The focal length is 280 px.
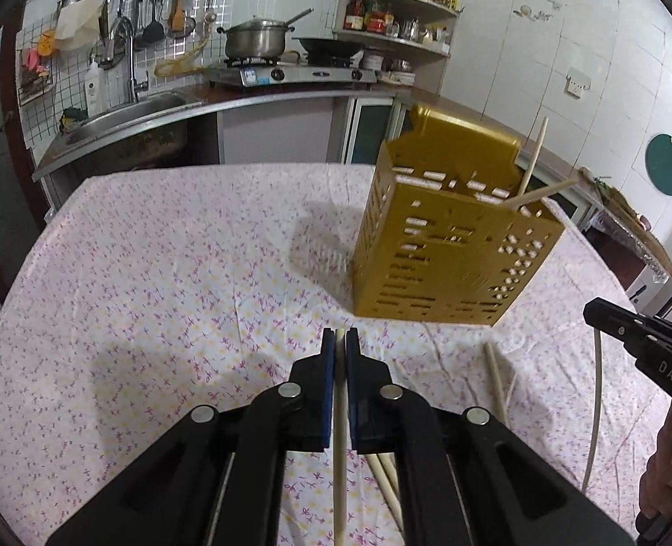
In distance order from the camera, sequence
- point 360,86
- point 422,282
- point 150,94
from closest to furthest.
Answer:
point 422,282
point 150,94
point 360,86

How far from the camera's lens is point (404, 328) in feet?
0.759

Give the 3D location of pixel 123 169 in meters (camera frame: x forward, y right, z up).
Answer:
(0.642, -0.669, 0.322)

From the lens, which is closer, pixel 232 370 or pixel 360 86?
pixel 232 370

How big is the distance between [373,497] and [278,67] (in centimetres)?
112.8

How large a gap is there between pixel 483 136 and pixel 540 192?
8.4 centimetres

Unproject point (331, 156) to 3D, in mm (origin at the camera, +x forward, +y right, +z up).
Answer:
(1266, -24, 561)

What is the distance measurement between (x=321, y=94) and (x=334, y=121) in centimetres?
22.0

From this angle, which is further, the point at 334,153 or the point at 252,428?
the point at 334,153

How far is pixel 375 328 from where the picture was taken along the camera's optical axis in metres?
0.226

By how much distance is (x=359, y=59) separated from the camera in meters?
1.340

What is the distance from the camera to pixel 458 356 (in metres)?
0.222

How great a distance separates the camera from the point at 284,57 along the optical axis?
3.636 feet

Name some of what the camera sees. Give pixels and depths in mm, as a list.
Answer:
- gold perforated utensil holder (448, 234): 174 mm
- sink (128, 117): 693 mm
- loose chopstick (498, 383): 204 mm

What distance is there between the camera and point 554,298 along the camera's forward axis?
29.3 cm

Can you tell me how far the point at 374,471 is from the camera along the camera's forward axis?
0.152 m

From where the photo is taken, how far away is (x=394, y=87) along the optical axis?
1316 millimetres

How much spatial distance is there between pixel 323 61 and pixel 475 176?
1.205 metres
